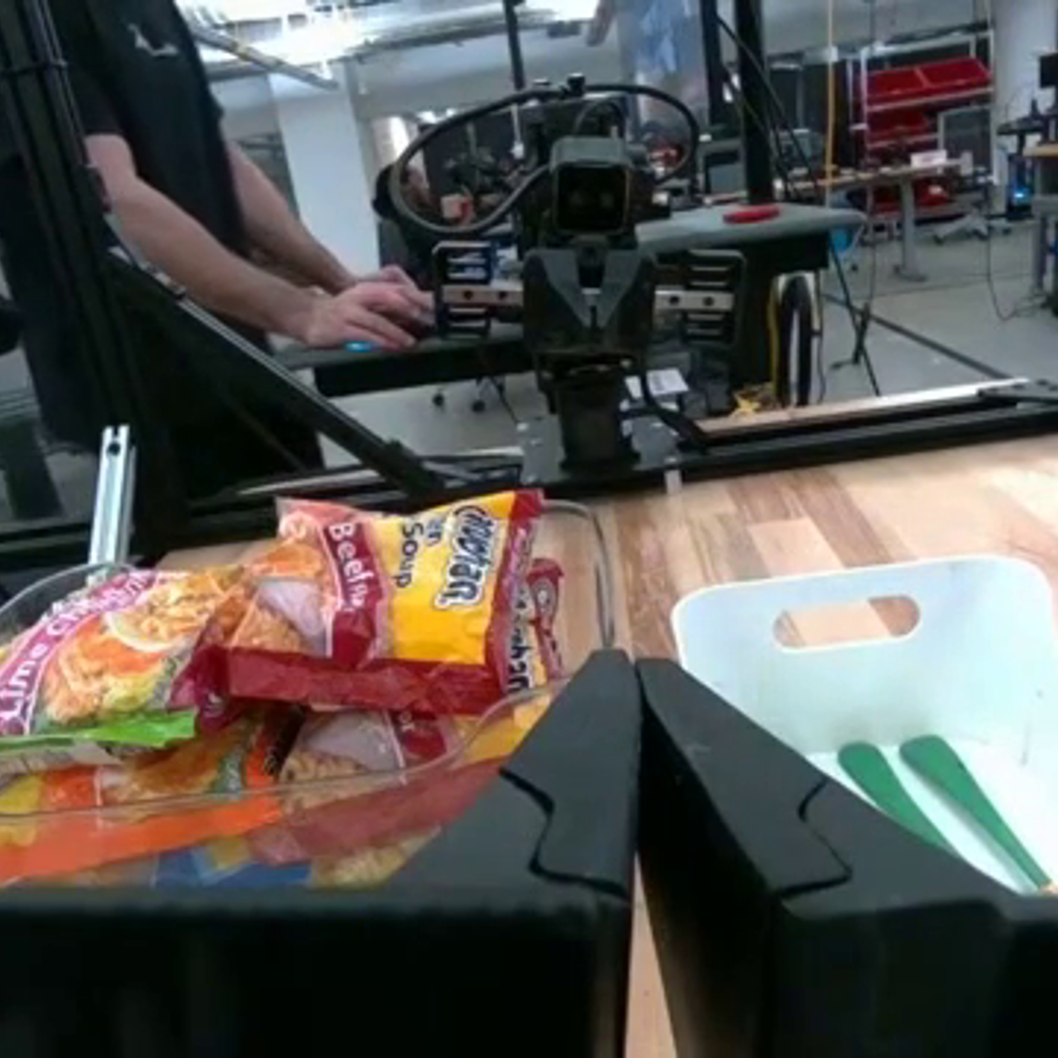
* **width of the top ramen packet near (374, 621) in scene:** 0.097 m
